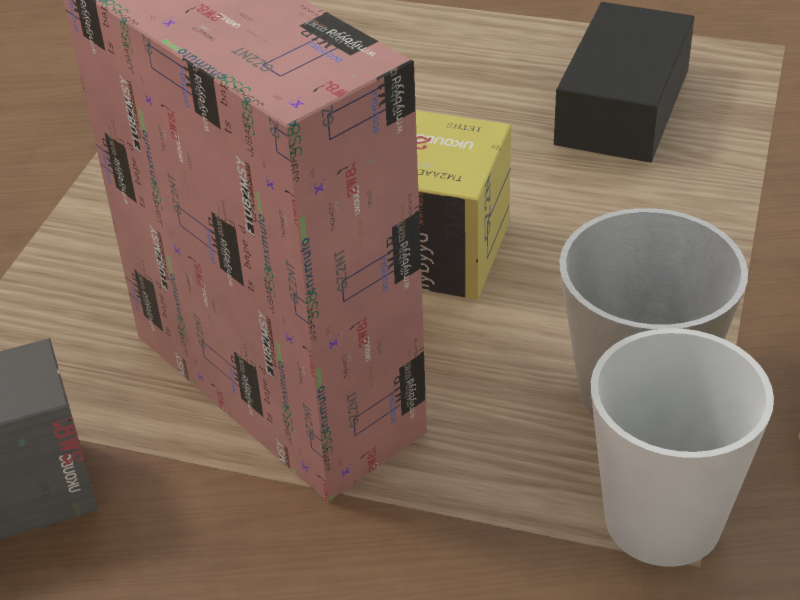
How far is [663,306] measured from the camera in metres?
0.688

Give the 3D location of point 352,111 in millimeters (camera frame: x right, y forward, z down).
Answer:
(-18, 521, -71)

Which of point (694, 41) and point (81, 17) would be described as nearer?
point (81, 17)

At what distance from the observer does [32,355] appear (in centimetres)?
61.8

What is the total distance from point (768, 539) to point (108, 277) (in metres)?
0.376

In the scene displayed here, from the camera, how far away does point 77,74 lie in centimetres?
92.1

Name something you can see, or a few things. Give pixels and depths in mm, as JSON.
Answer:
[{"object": "cup", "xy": [646, 281], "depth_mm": 683}]

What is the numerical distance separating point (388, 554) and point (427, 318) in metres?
0.155

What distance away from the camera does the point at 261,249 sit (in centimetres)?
56.5

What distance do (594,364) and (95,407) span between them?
9.74 inches

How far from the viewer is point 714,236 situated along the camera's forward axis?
651 millimetres

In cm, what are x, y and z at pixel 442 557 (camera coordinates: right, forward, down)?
(1.9, 61.6, 11.4)

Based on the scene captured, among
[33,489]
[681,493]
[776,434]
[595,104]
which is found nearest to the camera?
[681,493]

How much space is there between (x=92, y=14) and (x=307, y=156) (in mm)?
131

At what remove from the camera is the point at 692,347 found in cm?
59.8

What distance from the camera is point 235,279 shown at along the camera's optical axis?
23.57 inches

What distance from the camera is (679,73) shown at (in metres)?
0.859

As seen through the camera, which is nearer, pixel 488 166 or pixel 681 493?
pixel 681 493
